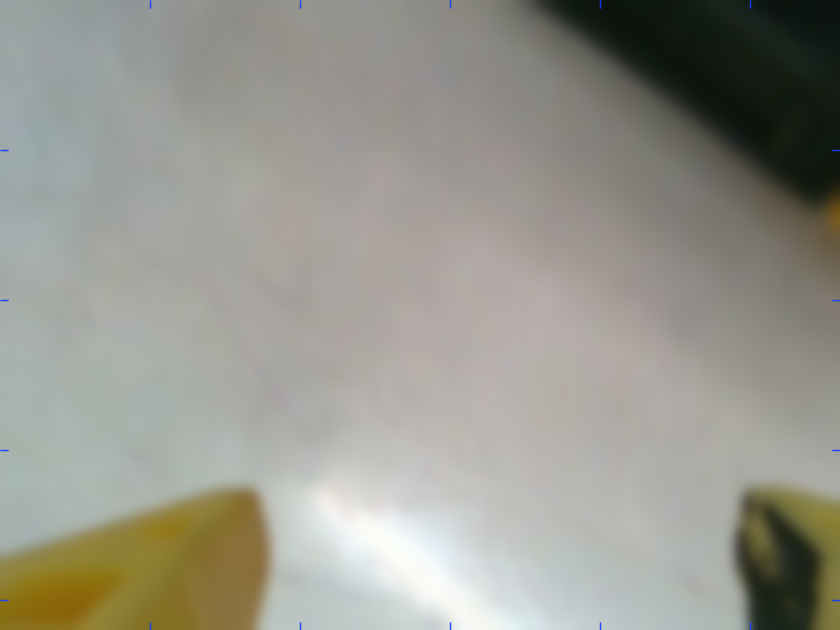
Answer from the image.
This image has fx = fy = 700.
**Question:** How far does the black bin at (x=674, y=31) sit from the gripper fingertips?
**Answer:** About 10.4 centimeters.

